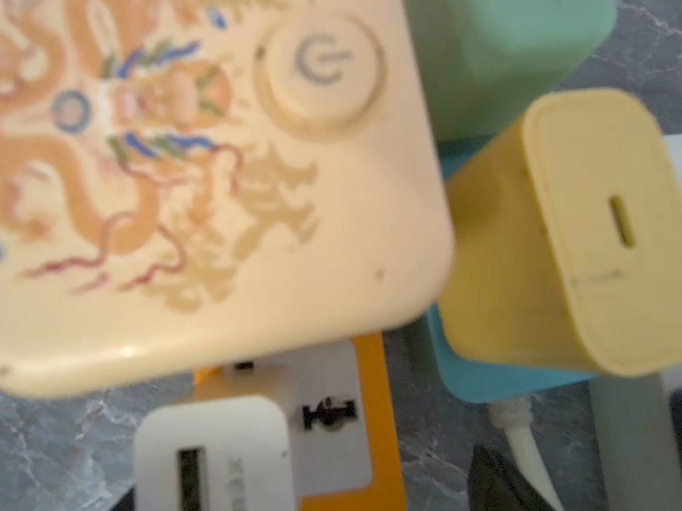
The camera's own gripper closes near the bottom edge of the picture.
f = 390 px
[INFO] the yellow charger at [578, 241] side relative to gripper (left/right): right
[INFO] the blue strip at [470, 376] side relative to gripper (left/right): right
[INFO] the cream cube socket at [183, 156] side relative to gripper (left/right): left
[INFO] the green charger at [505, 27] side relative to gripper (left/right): right
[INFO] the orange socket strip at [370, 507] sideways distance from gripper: right: 1.0 centimetres
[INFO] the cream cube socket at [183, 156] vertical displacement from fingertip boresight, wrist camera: up: 7.7 centimetres
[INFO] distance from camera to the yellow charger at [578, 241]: 6.0 centimetres
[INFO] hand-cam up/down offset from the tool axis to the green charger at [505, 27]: up: 9.0 centimetres
